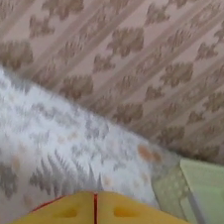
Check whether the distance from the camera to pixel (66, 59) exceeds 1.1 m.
No
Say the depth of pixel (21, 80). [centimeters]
66.2 cm
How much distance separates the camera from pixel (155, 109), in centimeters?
82.8 cm
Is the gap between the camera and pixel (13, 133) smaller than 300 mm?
No
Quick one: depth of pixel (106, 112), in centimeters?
81.0 cm
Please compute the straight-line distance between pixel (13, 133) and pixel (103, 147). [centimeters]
20.1 cm
